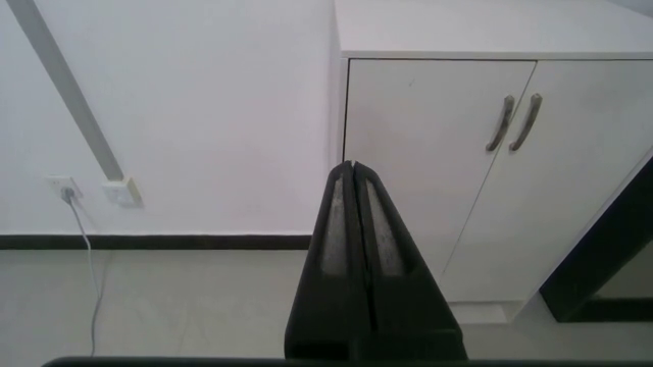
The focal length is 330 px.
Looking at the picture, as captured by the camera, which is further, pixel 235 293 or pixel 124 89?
pixel 235 293

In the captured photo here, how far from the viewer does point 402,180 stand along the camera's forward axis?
0.56 meters

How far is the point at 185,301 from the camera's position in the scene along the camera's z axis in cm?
102.0

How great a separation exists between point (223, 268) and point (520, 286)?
34.08 inches

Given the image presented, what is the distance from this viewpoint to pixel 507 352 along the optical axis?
2.987ft

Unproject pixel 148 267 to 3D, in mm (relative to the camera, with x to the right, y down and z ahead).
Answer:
(-583, 261, 1097)

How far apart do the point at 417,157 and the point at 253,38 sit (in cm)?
42.0

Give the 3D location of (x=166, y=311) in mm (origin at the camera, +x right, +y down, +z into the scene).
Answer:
(-476, 370, 999)

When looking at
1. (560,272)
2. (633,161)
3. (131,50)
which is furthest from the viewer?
(560,272)

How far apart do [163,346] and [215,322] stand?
0.485ft

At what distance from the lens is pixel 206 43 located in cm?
68.7

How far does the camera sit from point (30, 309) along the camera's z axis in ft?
3.29

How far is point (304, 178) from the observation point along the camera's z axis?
945mm

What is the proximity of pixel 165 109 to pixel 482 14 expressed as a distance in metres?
0.68

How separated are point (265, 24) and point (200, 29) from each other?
0.432ft

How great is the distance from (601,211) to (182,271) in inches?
44.05

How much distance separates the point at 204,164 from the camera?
905 mm

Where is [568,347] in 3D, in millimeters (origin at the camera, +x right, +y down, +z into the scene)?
(704, 459, 956)

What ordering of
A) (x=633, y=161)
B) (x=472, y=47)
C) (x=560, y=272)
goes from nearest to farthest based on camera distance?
(x=472, y=47), (x=633, y=161), (x=560, y=272)

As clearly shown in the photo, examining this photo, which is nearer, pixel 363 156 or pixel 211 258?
pixel 363 156

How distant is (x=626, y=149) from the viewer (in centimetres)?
53.5

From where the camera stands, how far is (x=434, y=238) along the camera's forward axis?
2.245ft

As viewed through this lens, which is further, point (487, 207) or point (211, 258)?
point (211, 258)
